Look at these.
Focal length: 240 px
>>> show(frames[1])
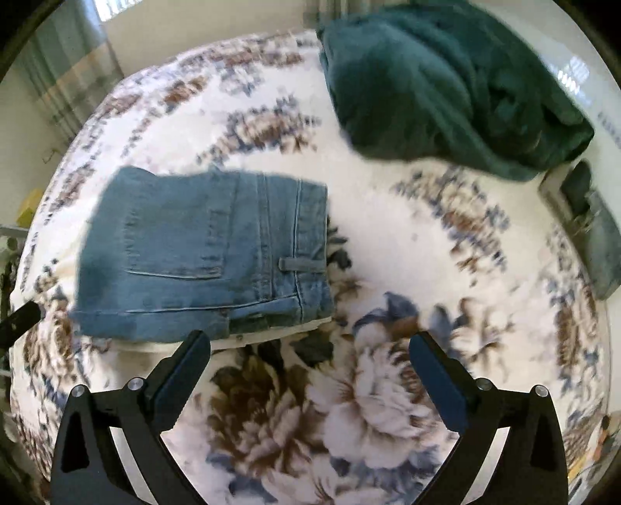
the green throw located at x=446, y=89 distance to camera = 31.1 cm.
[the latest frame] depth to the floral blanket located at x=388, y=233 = 33.4 cm.
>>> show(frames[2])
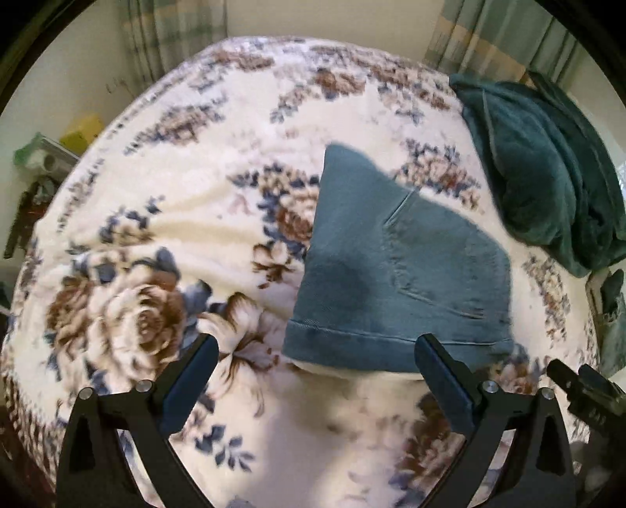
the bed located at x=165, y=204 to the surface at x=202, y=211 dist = 5.4 cm.
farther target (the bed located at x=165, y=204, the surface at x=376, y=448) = The bed located at x=165, y=204.
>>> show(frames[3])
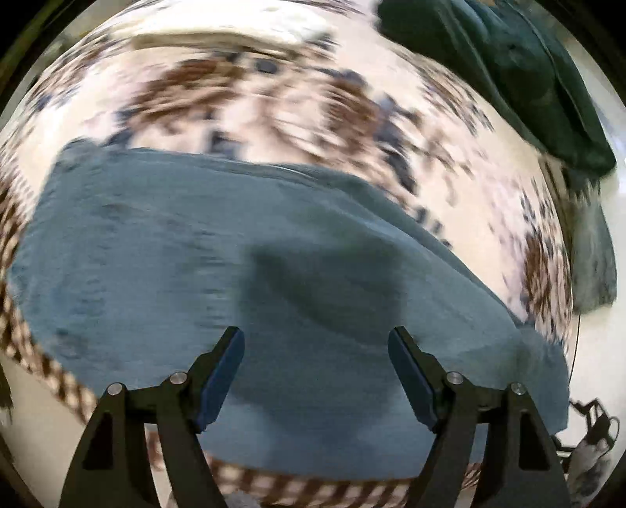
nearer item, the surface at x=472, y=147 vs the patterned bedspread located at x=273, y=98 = The patterned bedspread located at x=273, y=98.
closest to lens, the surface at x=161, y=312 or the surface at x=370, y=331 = The surface at x=161, y=312.
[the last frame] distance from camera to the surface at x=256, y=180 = 16.6 cm.
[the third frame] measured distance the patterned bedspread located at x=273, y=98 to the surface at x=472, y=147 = 24.7 cm.
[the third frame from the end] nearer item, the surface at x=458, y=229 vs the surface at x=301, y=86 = The surface at x=458, y=229.
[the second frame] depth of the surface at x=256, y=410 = 17.0 cm.
